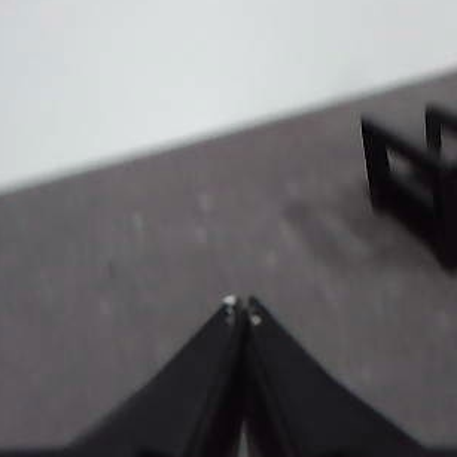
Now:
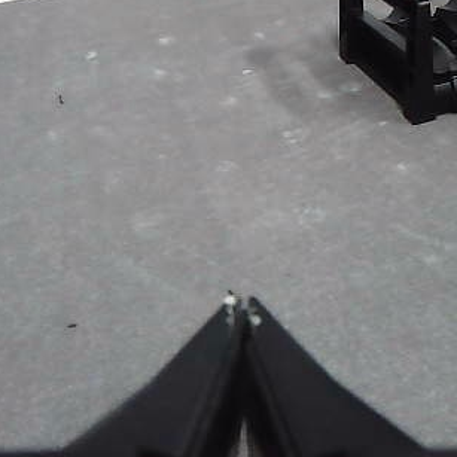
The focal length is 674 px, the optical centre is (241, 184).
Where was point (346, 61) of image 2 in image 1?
[378, 214]
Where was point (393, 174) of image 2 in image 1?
[434, 328]
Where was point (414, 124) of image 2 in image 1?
[450, 273]
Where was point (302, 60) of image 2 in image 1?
[337, 213]
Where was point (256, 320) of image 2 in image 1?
on the gripper
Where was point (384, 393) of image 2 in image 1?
out of view
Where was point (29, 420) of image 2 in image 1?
out of view
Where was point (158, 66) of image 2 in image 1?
[201, 229]
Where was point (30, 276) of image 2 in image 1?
out of view
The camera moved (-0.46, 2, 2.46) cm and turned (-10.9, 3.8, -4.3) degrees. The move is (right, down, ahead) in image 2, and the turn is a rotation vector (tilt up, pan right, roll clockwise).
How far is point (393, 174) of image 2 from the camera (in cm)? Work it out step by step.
Same point in image 1: (434, 328)
Lens distortion: small
Without the rotation = (434, 328) rotated by (10.9, -3.8, 4.3) degrees = (376, 208)
Shift in y = 208 - 174 = 34 px
Pixels from centre = 208 - 184 = 24 px
Depth = (focal length * move down - pixels from centre * move ahead) / shift = (674 * 2 - 24 * 2.46) / 34 = (1348 - 59.04) / 34 = 1288.96 / 34 = 37.9 cm
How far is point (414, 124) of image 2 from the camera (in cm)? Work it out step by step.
Same point in image 1: (450, 273)
Lens distortion: small
Without the rotation = (450, 273) rotated by (10.9, -3.8, 4.3) degrees = (398, 157)
Shift in y = 157 - 124 = 33 px
Pixels from centre = 157 - 184 = -27 px
Depth = (focal length * move down - pixels from centre * move ahead) / shift = (674 * 2 - (-27) * 2.46) / 33 = (1348 - (-66.42)) / 33 = 1414.42 / 33 = 42.9 cm
